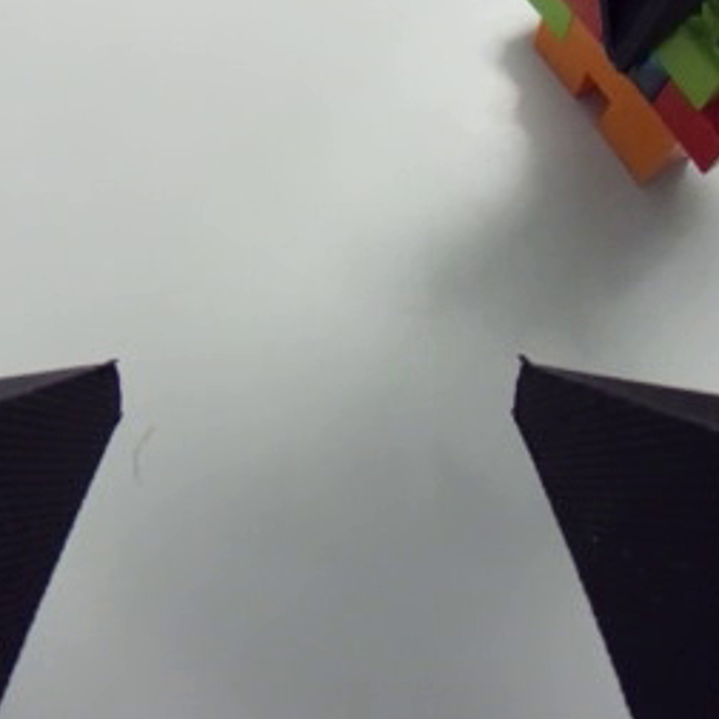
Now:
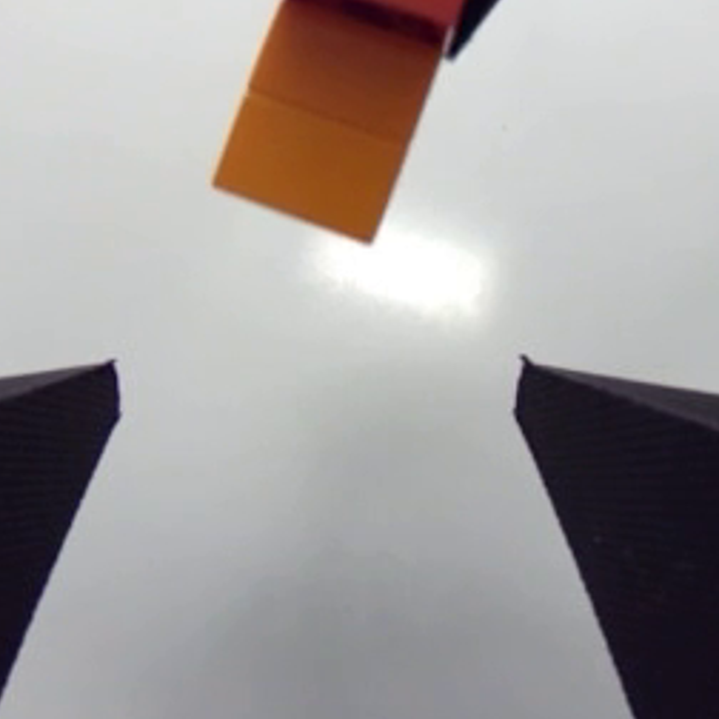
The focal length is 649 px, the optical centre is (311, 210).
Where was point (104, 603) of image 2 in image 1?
[323, 351]
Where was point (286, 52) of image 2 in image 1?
moved
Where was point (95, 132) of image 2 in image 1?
out of view
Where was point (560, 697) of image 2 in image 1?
out of view
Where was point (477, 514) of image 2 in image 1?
out of view
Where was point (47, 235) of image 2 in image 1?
out of view
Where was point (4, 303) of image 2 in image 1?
out of view
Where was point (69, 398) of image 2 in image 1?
on the gripper
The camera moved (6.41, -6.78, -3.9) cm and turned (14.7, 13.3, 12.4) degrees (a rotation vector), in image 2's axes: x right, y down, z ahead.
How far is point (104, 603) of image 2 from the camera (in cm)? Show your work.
Match in image 1: (323, 351)
Lens distortion: too large to triangulate
Depth ≈ 24.2 cm
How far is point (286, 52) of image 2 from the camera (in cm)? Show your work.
Match in image 1: it moved, so can't triangulate
Depth ≈ 11.4 cm
